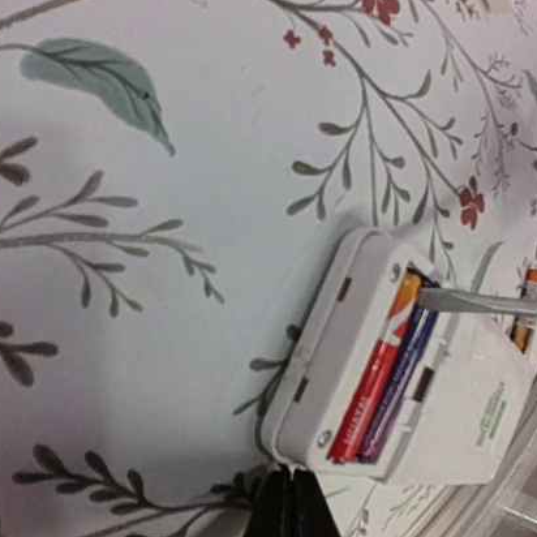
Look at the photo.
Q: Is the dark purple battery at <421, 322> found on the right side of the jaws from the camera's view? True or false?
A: True.
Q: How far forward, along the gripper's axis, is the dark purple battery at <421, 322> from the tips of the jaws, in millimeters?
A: It's 20 mm.
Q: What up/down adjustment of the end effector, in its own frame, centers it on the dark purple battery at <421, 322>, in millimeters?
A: It's 32 mm up.
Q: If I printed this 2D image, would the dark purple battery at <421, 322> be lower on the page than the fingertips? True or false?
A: False.
